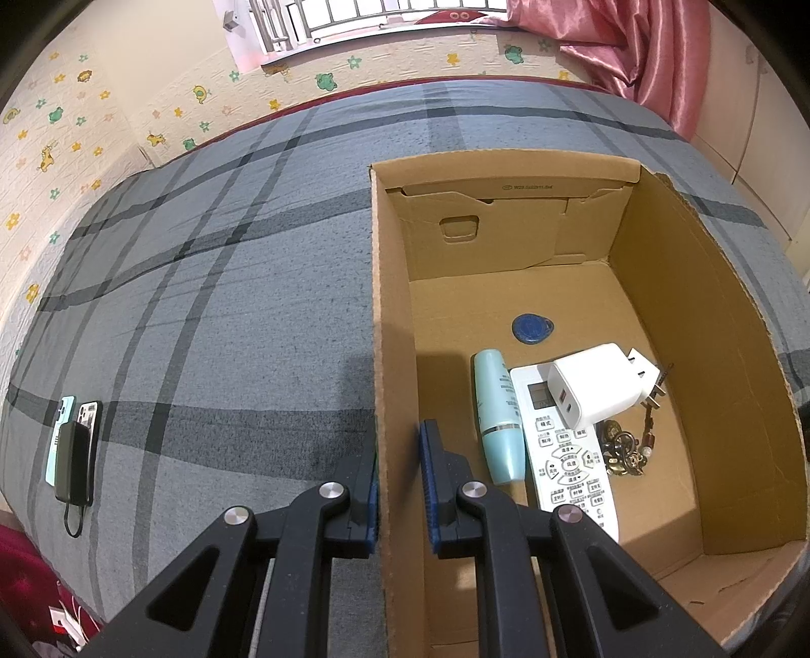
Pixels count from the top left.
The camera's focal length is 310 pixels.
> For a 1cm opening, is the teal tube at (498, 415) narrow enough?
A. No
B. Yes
A.
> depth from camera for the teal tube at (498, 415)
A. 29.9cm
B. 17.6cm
B.
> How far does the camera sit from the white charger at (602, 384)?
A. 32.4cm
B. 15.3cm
B.
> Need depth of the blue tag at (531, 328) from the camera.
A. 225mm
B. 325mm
A.
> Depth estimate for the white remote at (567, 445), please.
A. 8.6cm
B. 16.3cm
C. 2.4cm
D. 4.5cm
B.
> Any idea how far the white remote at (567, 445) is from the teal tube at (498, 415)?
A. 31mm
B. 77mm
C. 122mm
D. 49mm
D.
